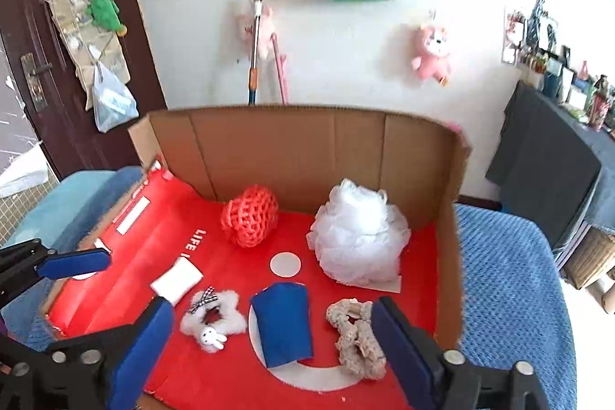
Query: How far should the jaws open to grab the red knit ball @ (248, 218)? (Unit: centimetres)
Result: about 6.7 cm
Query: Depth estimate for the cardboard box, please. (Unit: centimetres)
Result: about 28.2 cm
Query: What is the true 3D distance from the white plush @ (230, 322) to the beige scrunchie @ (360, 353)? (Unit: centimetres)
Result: about 11.4 cm
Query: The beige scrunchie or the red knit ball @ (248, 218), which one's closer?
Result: the beige scrunchie
